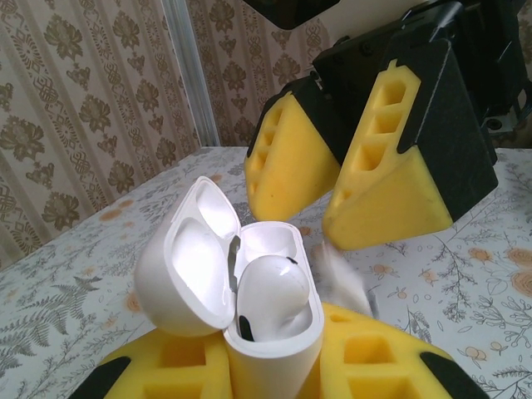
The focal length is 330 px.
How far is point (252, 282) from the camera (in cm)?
6.6
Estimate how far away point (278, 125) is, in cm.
15.6
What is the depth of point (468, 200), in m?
0.11
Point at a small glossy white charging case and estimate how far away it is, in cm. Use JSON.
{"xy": [185, 295], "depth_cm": 5.5}
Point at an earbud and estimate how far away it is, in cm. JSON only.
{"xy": [274, 287], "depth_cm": 6.3}
